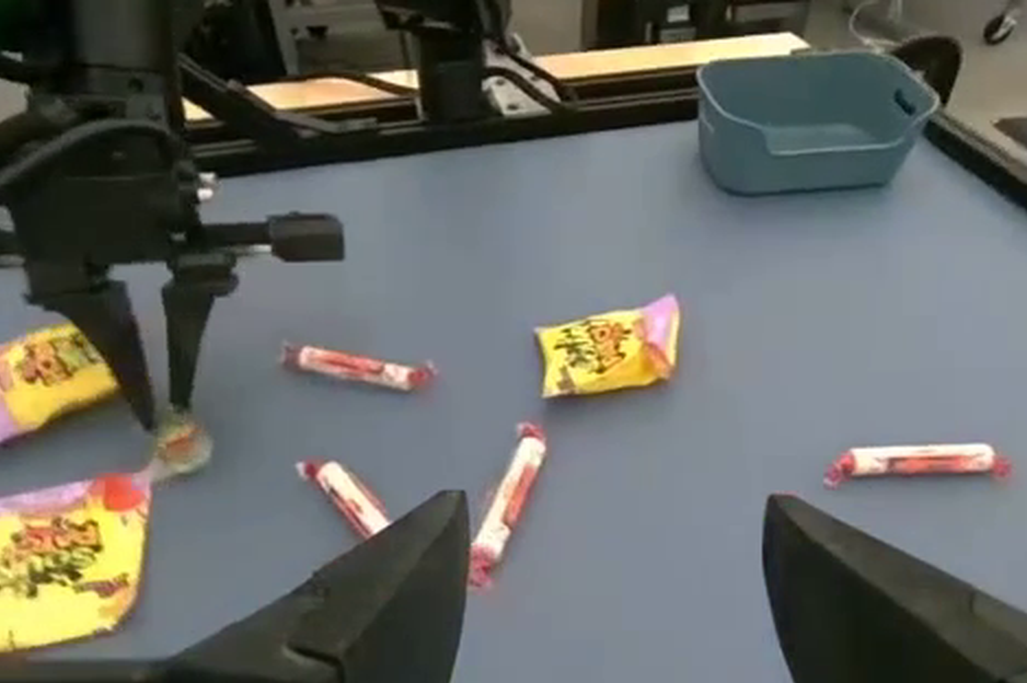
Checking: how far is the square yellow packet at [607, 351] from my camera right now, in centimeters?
35.7 cm.
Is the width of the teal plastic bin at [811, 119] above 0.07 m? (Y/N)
Y.
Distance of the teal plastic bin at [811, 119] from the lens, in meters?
0.555 m.
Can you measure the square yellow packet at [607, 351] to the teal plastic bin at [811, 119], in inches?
12.9 in.
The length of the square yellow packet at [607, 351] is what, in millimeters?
69 mm.
